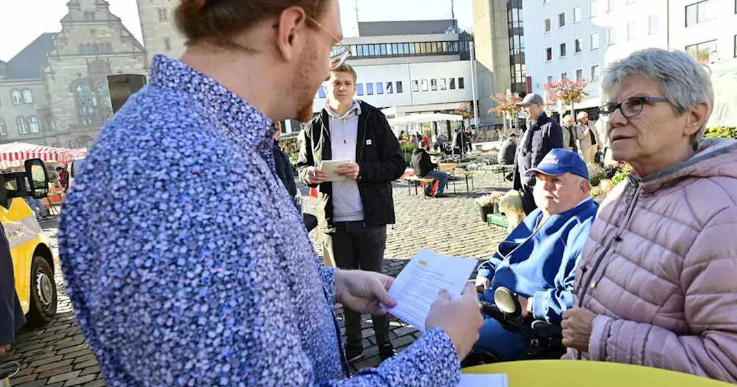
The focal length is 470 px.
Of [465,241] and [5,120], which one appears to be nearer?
[465,241]

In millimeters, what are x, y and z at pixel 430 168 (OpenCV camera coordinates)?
(1800, -715, 13596)

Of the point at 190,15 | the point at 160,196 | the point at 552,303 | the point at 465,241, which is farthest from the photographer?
the point at 465,241

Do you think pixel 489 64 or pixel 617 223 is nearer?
pixel 617 223

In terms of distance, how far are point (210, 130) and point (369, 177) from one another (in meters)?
3.07

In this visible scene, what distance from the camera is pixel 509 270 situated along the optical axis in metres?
3.21

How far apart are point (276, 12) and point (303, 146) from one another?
3.44 metres

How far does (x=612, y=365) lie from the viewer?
137cm

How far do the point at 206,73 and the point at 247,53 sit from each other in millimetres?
94

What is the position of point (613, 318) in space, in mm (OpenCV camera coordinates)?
(950, 485, 1764)

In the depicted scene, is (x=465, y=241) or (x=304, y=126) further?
(x=465, y=241)

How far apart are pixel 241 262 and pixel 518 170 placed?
6675 mm

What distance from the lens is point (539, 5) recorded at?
5266 centimetres

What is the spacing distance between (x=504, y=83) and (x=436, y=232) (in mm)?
64418

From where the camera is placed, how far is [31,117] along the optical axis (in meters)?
80.9

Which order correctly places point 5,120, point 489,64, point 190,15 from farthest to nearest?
point 5,120, point 489,64, point 190,15

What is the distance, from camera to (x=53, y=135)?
76.2 metres

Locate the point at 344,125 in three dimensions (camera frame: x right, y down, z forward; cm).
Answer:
(-20, -59, 409)

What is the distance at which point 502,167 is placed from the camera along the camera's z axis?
15.4 meters

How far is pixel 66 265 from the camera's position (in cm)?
86

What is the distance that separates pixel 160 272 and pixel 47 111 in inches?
3645

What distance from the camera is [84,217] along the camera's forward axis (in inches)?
32.3

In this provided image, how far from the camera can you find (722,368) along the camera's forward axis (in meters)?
1.43
